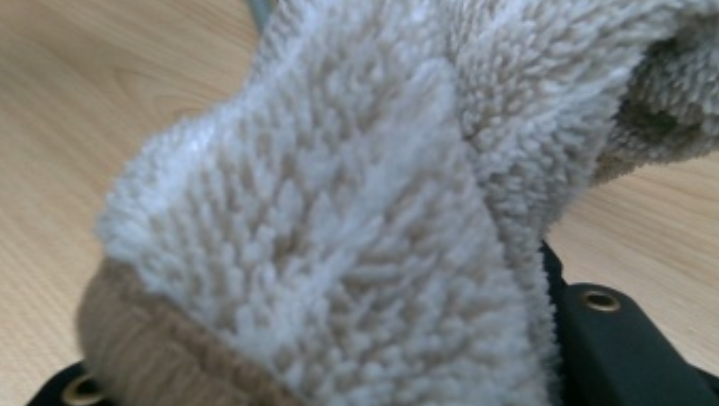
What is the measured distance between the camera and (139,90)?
0.203m

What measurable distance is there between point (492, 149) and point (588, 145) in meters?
0.016

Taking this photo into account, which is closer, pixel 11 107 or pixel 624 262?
pixel 624 262

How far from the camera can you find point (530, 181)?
72 mm

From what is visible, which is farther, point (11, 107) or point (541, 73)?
point (11, 107)

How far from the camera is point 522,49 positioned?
70 mm

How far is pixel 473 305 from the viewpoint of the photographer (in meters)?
0.059

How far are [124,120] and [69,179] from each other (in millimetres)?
33

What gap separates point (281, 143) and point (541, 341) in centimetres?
5.1

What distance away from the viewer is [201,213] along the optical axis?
0.061 m

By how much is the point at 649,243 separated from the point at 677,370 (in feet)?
0.313

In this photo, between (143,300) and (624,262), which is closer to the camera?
(143,300)

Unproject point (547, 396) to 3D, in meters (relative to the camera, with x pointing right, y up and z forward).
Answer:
(0.029, -0.030, 0.069)

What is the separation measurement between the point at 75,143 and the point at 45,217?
0.118ft

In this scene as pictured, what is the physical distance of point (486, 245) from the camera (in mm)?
63

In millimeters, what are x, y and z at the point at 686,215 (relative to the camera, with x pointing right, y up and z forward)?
(107, -4, 148)

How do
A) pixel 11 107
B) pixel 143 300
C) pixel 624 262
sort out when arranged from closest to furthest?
pixel 143 300, pixel 624 262, pixel 11 107

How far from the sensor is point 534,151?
70 millimetres

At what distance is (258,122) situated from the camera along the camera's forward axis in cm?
6.4

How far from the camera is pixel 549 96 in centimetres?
6.9

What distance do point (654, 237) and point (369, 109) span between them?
0.411 ft

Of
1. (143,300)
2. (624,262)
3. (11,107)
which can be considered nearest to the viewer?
(143,300)

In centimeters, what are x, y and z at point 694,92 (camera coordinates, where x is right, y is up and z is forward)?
(5.5, 1.8, 7.5)
